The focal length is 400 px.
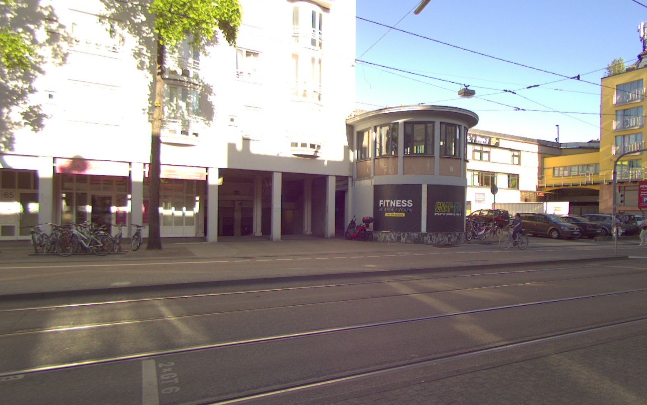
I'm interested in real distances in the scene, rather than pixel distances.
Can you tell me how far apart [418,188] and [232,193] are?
1305 cm

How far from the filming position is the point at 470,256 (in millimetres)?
13223

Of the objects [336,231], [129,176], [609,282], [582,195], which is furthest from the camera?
[582,195]

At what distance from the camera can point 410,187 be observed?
20192 mm

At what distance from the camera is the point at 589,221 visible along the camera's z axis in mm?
26267

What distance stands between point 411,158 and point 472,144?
30386mm

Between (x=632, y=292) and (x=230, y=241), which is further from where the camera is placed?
(x=230, y=241)

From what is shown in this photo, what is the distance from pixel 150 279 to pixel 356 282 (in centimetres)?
429

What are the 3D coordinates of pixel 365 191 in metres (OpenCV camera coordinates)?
(2.31, -0.60, 22.07)

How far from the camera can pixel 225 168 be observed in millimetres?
22794

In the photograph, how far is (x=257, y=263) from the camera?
1147 centimetres

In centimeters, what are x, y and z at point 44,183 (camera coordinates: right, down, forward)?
(-1116, -71, 1649)

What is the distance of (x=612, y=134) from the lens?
145ft

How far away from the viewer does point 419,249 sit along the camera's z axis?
1680cm

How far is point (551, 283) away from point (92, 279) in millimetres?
9903

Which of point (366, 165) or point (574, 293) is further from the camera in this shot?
point (366, 165)

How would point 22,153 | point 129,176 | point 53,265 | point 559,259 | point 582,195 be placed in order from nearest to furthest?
point 53,265 < point 559,259 < point 22,153 < point 129,176 < point 582,195

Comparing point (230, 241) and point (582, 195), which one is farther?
point (582, 195)

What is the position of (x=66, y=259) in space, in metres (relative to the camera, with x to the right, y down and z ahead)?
(-8.28, 1.76, 13.21)

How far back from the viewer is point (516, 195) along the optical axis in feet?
166

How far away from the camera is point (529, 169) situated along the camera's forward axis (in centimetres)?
5177

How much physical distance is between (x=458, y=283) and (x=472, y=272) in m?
1.86

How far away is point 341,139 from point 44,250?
48.7 feet
